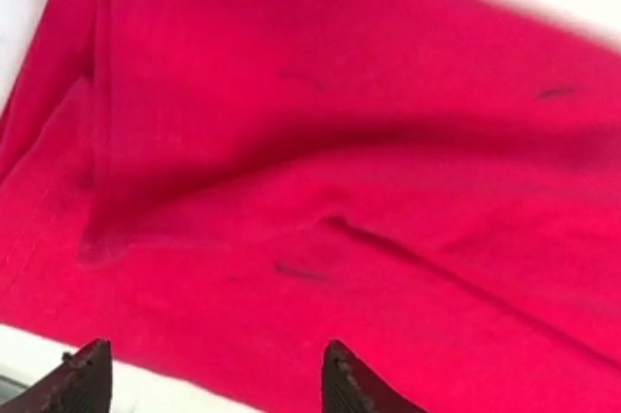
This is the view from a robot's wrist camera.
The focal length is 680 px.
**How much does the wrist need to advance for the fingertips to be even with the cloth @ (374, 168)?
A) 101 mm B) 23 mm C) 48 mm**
A

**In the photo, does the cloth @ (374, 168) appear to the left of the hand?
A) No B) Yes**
A

